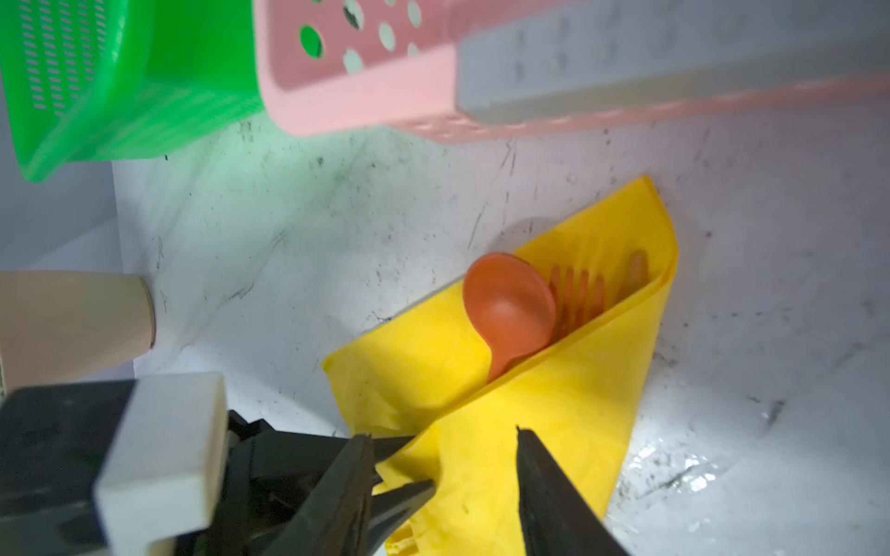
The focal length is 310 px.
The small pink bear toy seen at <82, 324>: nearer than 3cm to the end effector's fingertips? no small pink bear toy in this image
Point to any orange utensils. <510, 308>
